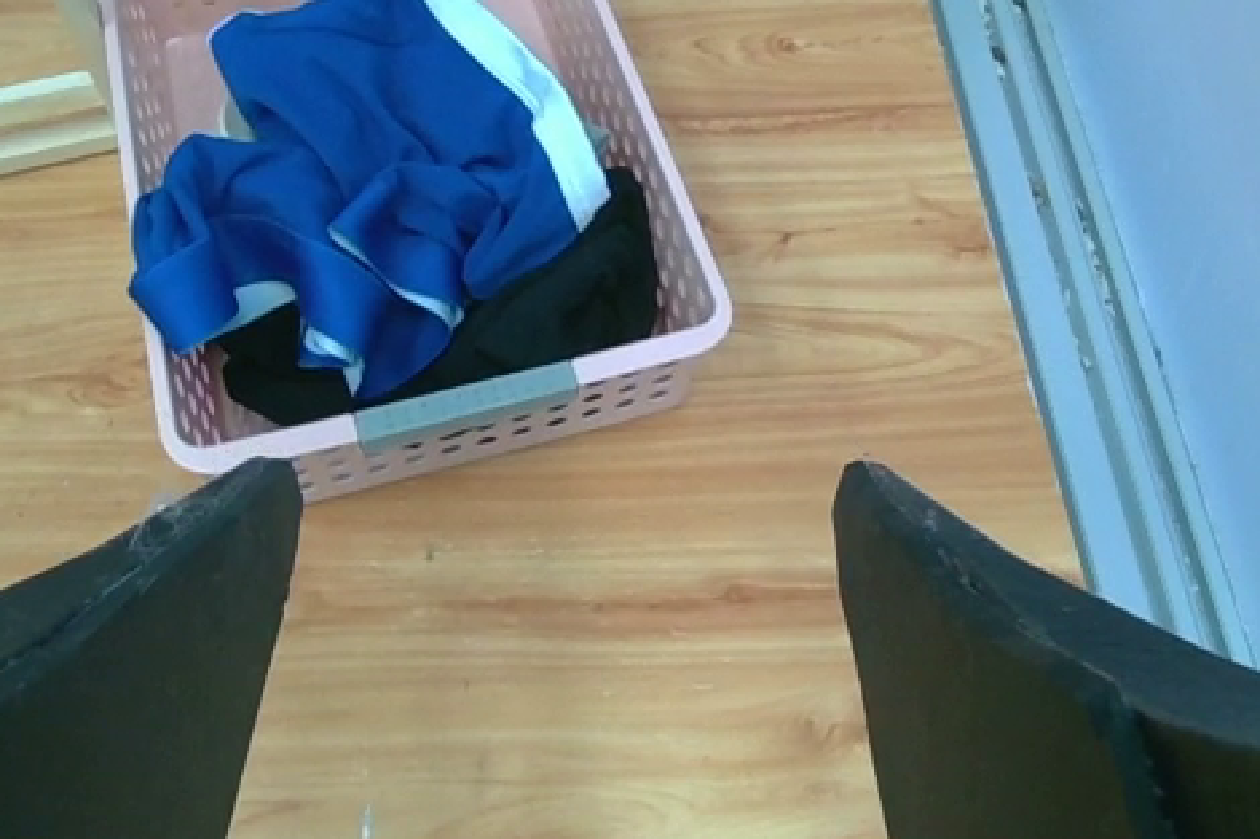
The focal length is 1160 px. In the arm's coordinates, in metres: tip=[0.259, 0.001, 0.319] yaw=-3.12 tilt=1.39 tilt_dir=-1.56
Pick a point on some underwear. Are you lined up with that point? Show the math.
Underwear: pixel (349, 188)
Where the gripper would land if lowered vertically: (553, 822)
Gap right in the image ≈ -0.084 m
Gap up in the image ≈ 0.215 m
Image right, in the arm's axes = (cos(yaw), sin(yaw)) = (cos(-3.12), sin(-3.12)) = (-1.000, -0.022)
Image up, in the arm's axes = (-sin(yaw), cos(yaw)) = (0.022, -1.000)
Move = gap right * image right + gap up * image up = -0.084 * (-1.000, -0.022) + 0.215 * (0.022, -1.000) = (0.089, -0.213) m
Target = tip + move = (0.259, 0.001) + (0.089, -0.213) = (0.348, -0.212) m
Distance to move = sqrt(0.089^2 + (-0.213)^2) = 0.231 m
Lined up (within 0.02 m)? 0.231 >= 0.02, so no
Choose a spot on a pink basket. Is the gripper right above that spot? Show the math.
Pink basket: pixel (465, 406)
Where the gripper would land if lowered vertically: (553, 822)
Gap right in the image ≈ -0.034 m
Gap up in the image ≈ 0.125 m
Image right, in the arm's axes = (cos(yaw), sin(yaw)) = (cos(-3.12), sin(-3.12)) = (-1.000, -0.022)
Image up, in the arm's axes = (-sin(yaw), cos(yaw)) = (0.022, -1.000)
Move = gap right * image right + gap up * image up = -0.034 * (-1.000, -0.022) + 0.125 * (0.022, -1.000) = (0.037, -0.124) m
Target = tip + move = (0.259, 0.001) + (0.037, -0.124) = (0.296, -0.123) m
Distance to move = sqrt(0.037^2 + (-0.124)^2) = 0.129 m
Lined up (within 0.02 m)? 0.129 >= 0.02, so no
